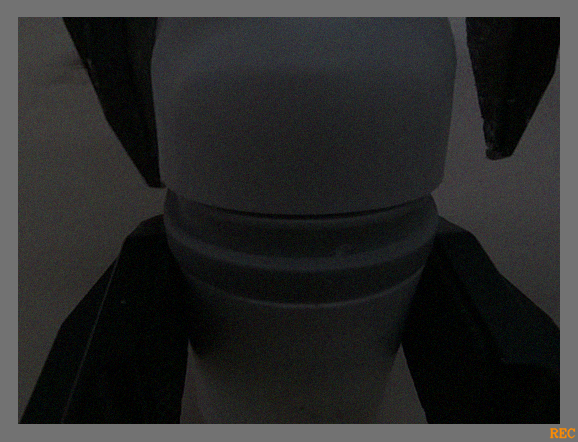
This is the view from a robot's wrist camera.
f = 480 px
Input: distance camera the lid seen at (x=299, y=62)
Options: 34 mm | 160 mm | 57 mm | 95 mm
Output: 57 mm
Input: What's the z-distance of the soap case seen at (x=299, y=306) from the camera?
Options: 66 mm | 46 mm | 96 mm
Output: 66 mm
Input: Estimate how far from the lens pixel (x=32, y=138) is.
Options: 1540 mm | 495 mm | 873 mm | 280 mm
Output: 280 mm
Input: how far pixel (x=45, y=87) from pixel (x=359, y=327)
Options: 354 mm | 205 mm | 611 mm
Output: 354 mm
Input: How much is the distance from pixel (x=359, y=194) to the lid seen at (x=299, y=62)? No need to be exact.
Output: 18 mm.
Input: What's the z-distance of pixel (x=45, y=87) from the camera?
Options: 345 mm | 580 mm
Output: 345 mm
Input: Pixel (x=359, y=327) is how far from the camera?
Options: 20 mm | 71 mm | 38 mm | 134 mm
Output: 71 mm
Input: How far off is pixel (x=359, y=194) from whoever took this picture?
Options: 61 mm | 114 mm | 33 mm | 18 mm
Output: 61 mm
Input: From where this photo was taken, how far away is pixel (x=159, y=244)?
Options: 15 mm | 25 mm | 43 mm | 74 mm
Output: 74 mm
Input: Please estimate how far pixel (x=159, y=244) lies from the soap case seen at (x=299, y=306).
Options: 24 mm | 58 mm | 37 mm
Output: 24 mm
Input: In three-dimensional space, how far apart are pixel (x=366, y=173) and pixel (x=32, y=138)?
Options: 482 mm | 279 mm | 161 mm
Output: 279 mm
